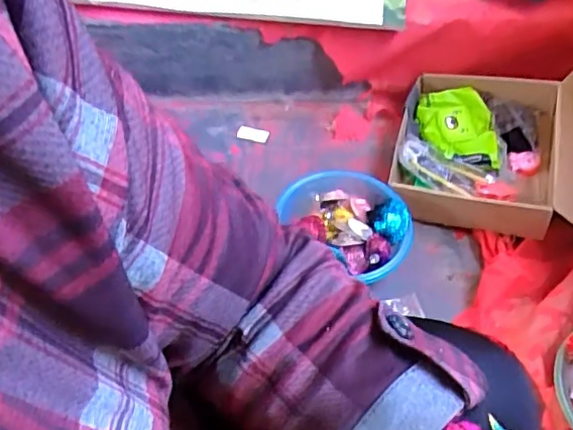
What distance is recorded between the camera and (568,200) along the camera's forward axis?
1.029 metres

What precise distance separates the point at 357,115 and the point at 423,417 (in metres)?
0.959

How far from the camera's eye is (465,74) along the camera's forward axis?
1136 millimetres

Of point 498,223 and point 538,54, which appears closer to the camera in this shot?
point 498,223

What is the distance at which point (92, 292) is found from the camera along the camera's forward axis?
0.189 m

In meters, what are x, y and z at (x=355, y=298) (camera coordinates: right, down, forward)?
(0.038, 0.046, 0.315)

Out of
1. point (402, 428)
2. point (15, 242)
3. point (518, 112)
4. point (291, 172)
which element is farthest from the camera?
point (291, 172)

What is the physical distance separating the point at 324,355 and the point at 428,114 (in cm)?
90.4

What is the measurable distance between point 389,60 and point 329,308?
87.8 centimetres

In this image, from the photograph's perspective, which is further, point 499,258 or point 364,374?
point 499,258

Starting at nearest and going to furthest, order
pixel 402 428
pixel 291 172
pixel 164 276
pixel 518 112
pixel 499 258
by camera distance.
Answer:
pixel 164 276 < pixel 402 428 < pixel 499 258 < pixel 518 112 < pixel 291 172

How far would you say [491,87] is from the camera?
1101 millimetres

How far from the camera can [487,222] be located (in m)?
0.962

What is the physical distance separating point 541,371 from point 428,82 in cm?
59.0

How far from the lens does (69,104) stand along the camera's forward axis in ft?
0.572

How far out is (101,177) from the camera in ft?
0.624

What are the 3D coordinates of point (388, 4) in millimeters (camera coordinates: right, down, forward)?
(192, -394, 1068)

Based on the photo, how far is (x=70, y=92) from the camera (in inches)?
6.82

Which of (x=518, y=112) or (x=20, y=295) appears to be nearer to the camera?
(x=20, y=295)

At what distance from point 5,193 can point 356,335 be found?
18.8 centimetres

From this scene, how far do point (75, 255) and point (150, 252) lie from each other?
45 millimetres

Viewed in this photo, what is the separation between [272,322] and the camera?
30.3 centimetres

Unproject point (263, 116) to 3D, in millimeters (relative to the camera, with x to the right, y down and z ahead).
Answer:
(-48, -210, 1215)
